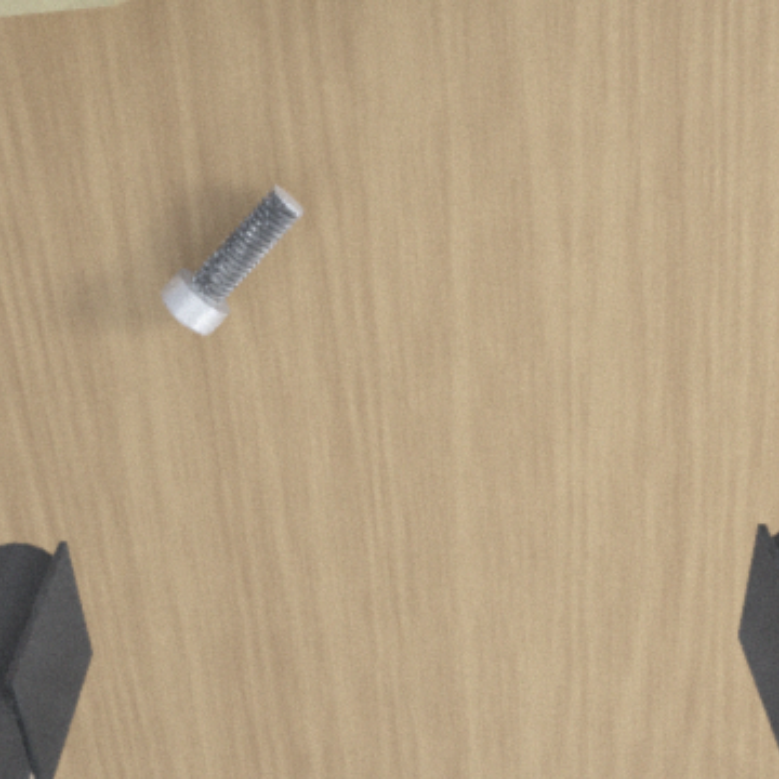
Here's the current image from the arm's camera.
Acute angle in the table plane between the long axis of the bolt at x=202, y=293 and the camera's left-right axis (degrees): 47
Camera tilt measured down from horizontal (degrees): 68
